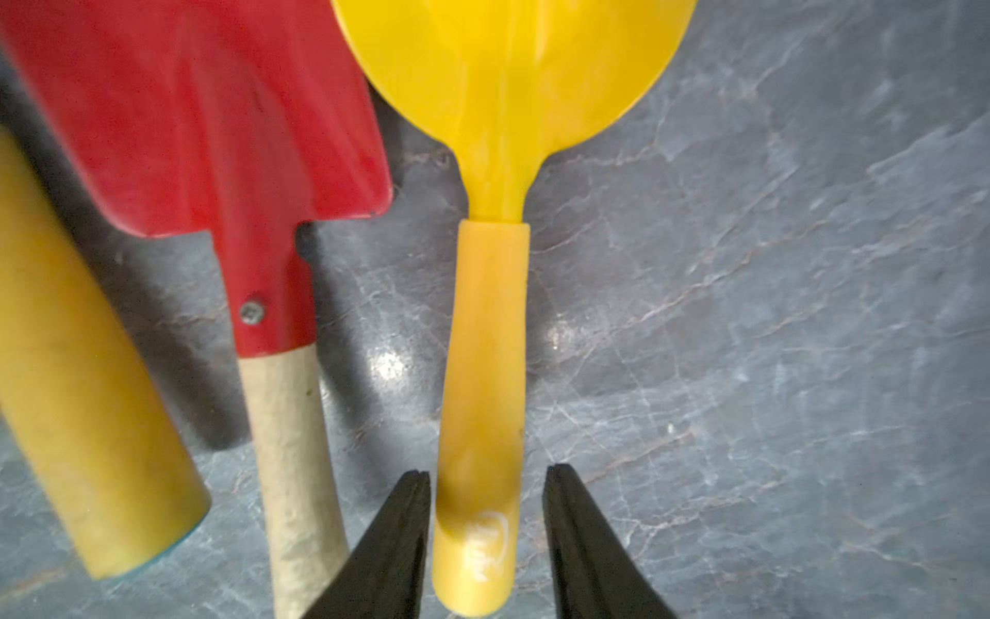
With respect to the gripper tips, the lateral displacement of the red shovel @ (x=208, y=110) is 0.065 m left.
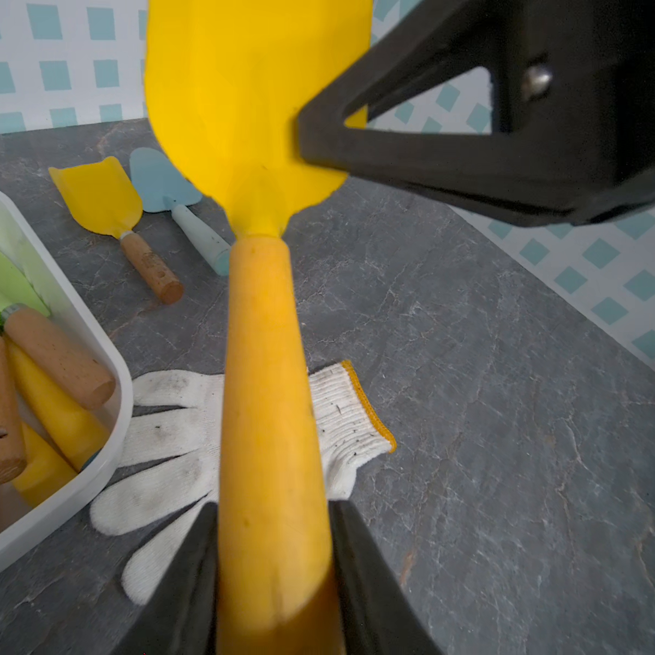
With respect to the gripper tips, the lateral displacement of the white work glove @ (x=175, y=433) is 0.066 m left.
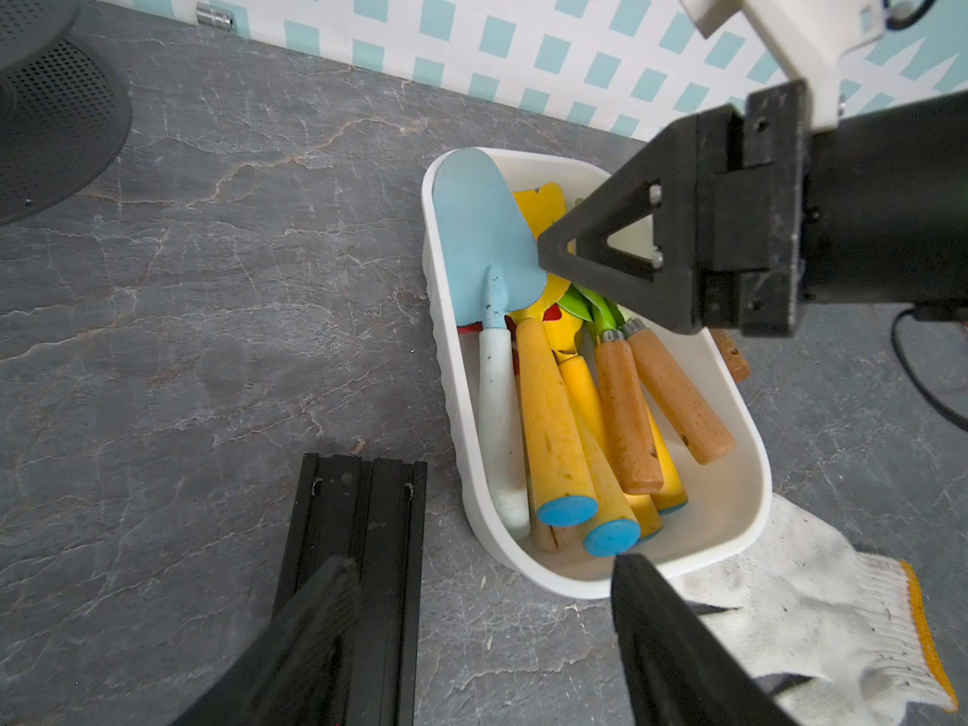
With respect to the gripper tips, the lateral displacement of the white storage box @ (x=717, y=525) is 0.118 m right.
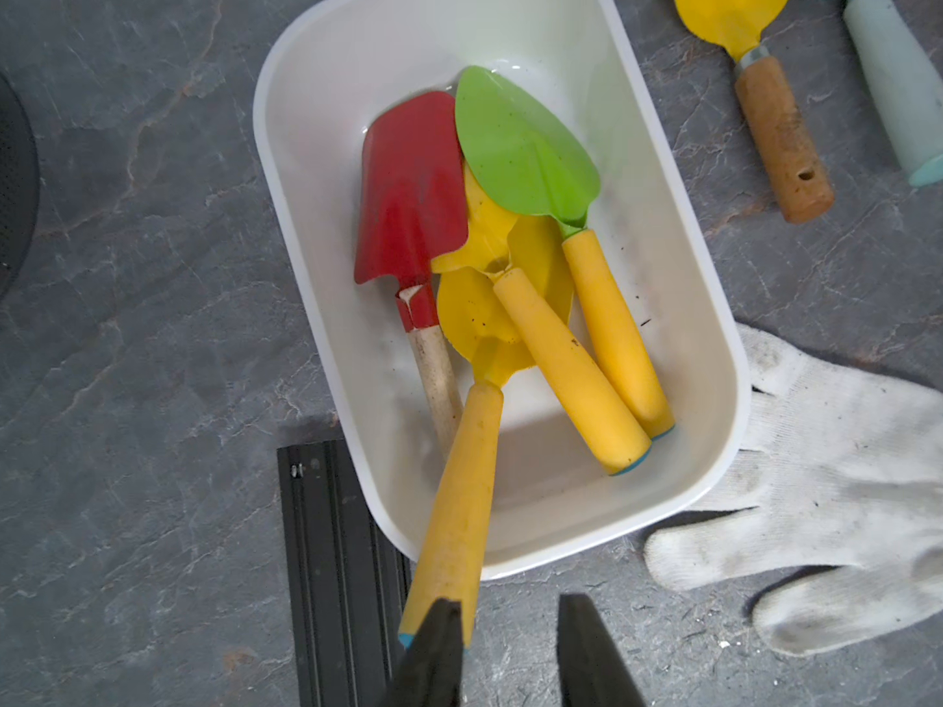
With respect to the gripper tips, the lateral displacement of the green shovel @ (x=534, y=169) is 0.015 m right.
